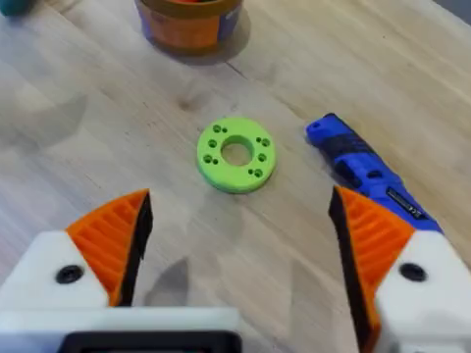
**Question:** Tell me the width of the green disc in the real world. Use a full sentence.
**Answer:** The real width of the green disc is roughly 3.4 in.

**Question:** Estimate, in the real 3D scene, the distance from the bucket located at 187,27 to the green disc located at 237,179. Use a full sentence.
**Answer:** Going straight from the bucket located at 187,27 to the green disc located at 237,179 covers 6.9 in.

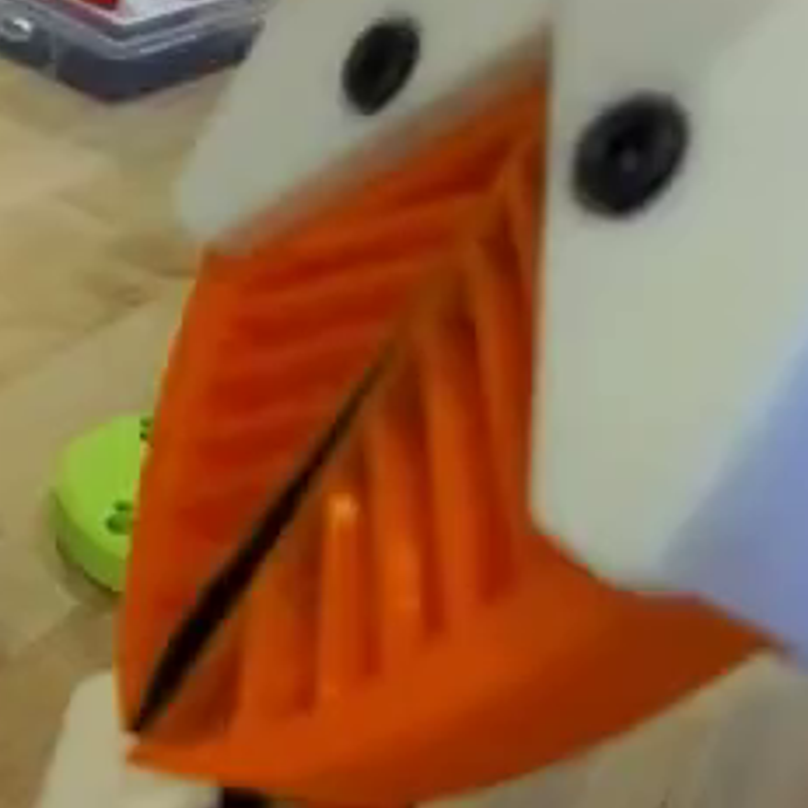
**Question:** Tell me the width of the screw located at 634,141 in the real world. Use a full sentence.
**Answer:** The real width of the screw located at 634,141 is roughly 0.4 in.

